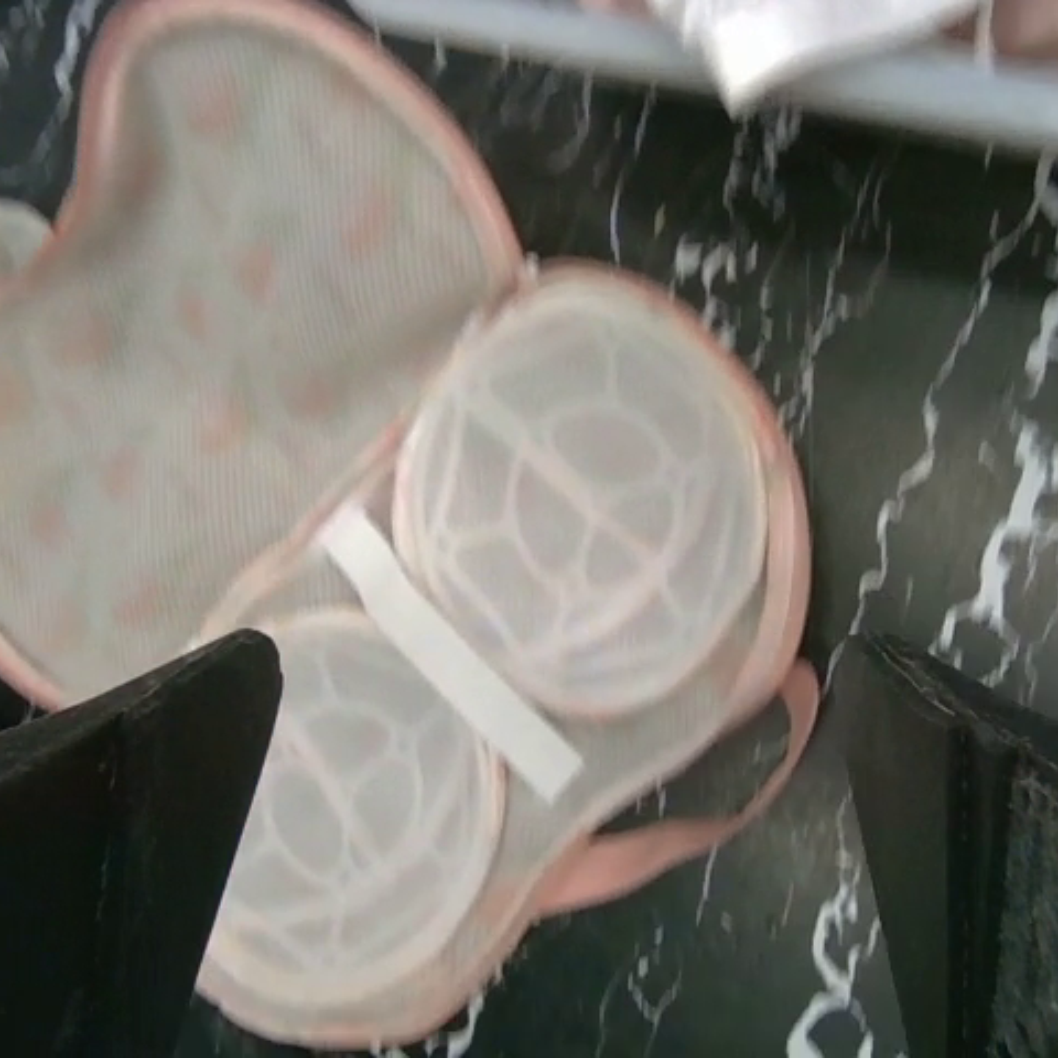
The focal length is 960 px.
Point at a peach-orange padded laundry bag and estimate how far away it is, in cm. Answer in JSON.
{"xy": [375, 441], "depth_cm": 37.9}
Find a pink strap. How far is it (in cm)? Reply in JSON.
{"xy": [622, 858], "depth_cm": 34.0}
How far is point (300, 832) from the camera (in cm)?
37.3
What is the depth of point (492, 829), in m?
0.343
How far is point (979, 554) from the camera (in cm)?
30.9
